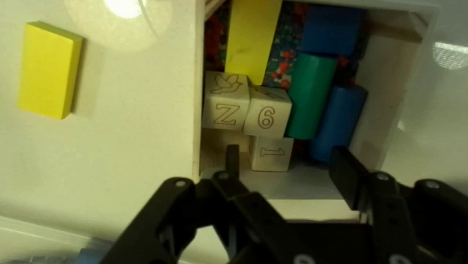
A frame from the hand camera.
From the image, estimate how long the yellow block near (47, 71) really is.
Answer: 2.4 in, roughly.
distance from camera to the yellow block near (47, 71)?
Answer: Somewhere near 7.1 in.
